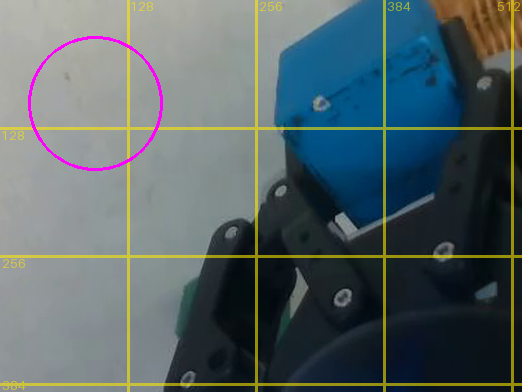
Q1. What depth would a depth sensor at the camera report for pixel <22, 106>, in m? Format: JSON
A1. {"result_m": 0.45}

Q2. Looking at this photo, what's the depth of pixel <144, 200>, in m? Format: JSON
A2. {"result_m": 0.48}

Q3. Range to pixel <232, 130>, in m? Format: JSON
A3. {"result_m": 0.46}

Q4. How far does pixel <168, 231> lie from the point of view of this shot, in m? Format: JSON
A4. {"result_m": 0.49}

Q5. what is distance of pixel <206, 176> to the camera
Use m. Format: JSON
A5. {"result_m": 0.47}

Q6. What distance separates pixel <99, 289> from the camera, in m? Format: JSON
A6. {"result_m": 0.52}

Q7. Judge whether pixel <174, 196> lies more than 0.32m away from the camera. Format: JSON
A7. {"result": true}

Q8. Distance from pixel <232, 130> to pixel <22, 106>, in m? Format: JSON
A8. {"result_m": 0.12}

